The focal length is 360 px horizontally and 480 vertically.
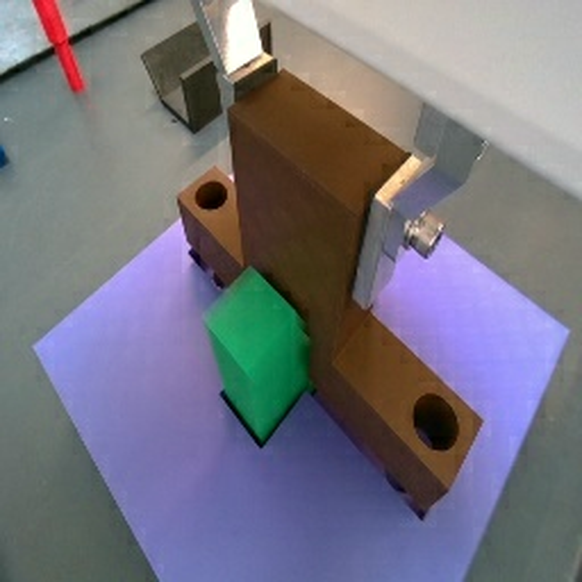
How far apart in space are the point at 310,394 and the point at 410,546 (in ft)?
0.241

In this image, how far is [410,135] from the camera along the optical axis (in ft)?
1.252

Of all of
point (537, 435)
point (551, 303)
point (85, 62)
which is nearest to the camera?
point (537, 435)

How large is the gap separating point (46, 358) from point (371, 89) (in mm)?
384

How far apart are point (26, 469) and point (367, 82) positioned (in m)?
0.433

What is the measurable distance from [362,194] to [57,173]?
0.360 m

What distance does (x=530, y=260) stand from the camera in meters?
0.305

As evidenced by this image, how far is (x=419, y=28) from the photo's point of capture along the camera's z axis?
6.3 centimetres

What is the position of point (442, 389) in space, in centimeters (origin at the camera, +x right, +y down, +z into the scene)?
(7.5, 3.4, 16.7)

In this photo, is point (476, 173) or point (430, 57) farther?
point (476, 173)

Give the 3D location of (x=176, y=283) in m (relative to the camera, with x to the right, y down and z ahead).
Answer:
(-0.070, -0.005, 0.231)

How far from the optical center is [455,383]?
0.656 feet

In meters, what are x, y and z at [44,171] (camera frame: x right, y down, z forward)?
(-0.246, -0.094, 0.362)

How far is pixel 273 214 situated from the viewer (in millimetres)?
148

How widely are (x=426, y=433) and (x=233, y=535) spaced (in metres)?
0.106

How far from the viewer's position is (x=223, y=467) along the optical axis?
0.593 feet

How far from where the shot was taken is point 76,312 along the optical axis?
0.221m

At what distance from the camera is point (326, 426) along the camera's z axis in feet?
0.622

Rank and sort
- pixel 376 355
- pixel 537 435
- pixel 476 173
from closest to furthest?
pixel 376 355 < pixel 537 435 < pixel 476 173

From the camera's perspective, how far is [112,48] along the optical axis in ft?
1.524

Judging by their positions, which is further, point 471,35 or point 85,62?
point 85,62

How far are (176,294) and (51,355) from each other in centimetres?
7.6

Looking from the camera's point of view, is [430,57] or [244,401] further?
[244,401]
